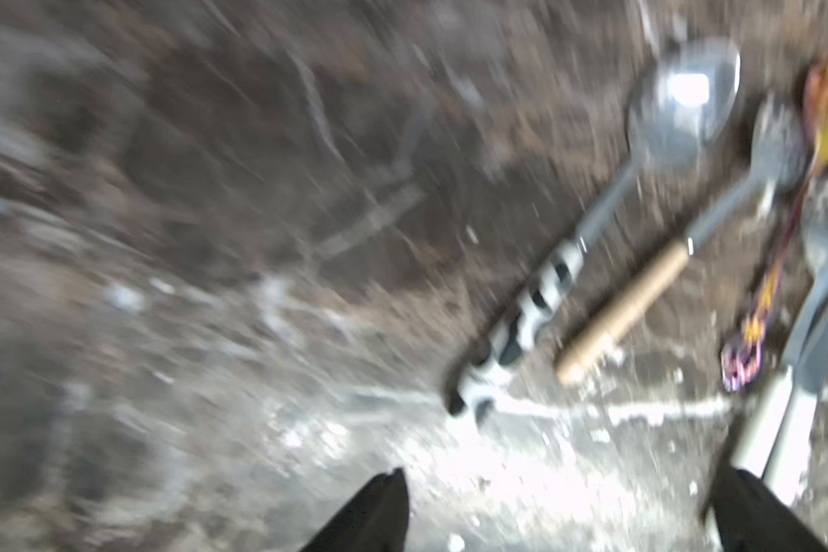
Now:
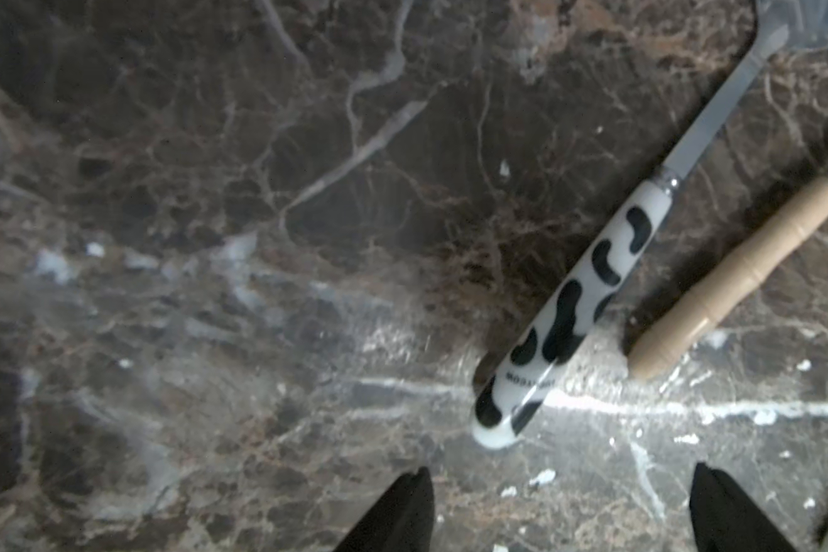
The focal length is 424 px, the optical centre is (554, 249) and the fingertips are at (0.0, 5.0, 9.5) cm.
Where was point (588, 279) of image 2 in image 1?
[528, 307]
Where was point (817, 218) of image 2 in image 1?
[673, 266]
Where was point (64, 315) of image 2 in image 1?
[126, 339]
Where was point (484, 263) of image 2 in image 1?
[457, 301]
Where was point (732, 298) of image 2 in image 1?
[624, 320]
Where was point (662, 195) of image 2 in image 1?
[575, 252]
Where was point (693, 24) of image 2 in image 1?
[591, 150]
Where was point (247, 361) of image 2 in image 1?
[268, 377]
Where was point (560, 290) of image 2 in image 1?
[509, 315]
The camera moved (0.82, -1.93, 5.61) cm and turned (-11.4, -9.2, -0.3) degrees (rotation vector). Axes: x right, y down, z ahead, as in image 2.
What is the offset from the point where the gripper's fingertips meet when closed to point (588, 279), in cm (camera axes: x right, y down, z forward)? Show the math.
In image 1: (528, 307)
Lens distortion: small
Without the rotation = (528, 307) rotated by (11.4, 9.2, 0.3) degrees = (596, 222)
Parallax in y = 222 - 279 = -57 px
Pixels from centre = 222 - 249 = -27 px
Depth = (focal length * move down - pixels from centre * move ahead) / parallax = (424 * (-1.93) - (-27) * 5.61) / (-57) = (-818.32 - (-151.47)) / (-57) = -666.85 / (-57) = 11.7 cm
Right of the camera = (x - centre x) * depth / focal length = (588 - 554) * 11.7 / 424 = 0.9 cm
Down from the camera = (y - centre y) * depth / focal length = (279 - 249) * 11.7 / 424 = 0.8 cm
Offset = (right, down, depth) - fingertips = (0.9, 0.8, 11.7) - (0.0, 5.0, 9.5) = (0.9, -4.2, 2.2) cm
Is that point where the fingertips would close? no
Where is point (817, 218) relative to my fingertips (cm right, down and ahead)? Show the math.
In image 1: (673, 266)
Lens distortion: small
Without the rotation = (673, 266) rotated by (11.4, 9.2, 0.3) degrees = (753, 180)
Parallax in x = 753 - 817 = -64 px
Pixels from centre = 753 - 554 = 199 px
Depth = (focal length * move right - pixels from centre * move ahead) / parallax = (424 * 0.82 - 199 * 5.61) / (-64) = (347.68 - 1116.39) / (-64) = -768.71 / (-64) = 12.0 cm
Right of the camera = (x - centre x) * depth / focal length = (817 - 554) * 12.0 / 424 = 7.4 cm
Down from the camera = (y - centre y) * depth / focal length = (218 - 249) * 12.0 / 424 = -0.9 cm
Offset = (right, down, depth) - fingertips = (7.4, -0.9, 12.0) - (0.0, 5.0, 9.5) = (7.4, -5.9, 2.5) cm
Is that point where the fingertips would close? no
